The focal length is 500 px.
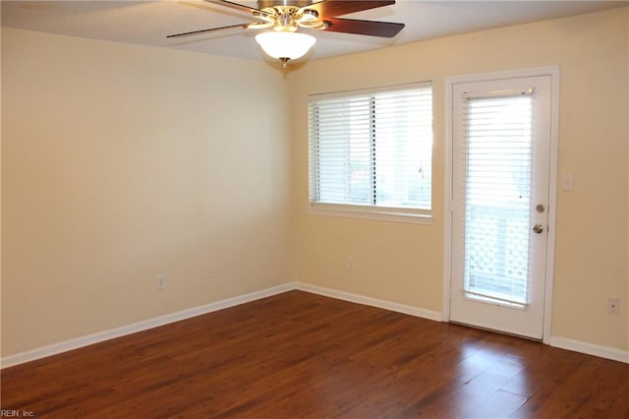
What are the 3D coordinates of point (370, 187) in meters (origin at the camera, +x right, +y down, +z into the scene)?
(0.55, -0.22, 4.96)

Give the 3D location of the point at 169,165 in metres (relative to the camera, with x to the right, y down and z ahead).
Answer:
(-1.30, -0.39, 4.47)

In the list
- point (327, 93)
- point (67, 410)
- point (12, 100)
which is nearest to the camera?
point (67, 410)

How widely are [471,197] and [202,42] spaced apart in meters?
2.60

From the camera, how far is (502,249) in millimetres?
4035

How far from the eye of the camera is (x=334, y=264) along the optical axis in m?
5.27

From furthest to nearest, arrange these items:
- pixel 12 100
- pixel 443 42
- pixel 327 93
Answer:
1. pixel 327 93
2. pixel 443 42
3. pixel 12 100

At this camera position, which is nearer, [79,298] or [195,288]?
[79,298]

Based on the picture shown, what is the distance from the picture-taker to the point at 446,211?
14.3 feet

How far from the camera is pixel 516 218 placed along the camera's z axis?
3.94 meters

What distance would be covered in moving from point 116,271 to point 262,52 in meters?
2.38

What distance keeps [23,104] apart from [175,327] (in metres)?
2.16

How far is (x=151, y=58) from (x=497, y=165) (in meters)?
3.03

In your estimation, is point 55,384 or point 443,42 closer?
point 55,384

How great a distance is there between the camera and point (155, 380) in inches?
132

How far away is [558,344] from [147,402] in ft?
9.76

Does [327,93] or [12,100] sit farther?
[327,93]

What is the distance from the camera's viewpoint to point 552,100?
370 cm

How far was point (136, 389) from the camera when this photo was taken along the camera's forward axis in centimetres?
323

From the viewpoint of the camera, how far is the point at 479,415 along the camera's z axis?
2836mm

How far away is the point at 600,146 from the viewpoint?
3527 millimetres

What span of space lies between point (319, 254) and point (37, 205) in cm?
275

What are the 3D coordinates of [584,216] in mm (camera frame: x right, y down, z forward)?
(1961, 54, 3631)
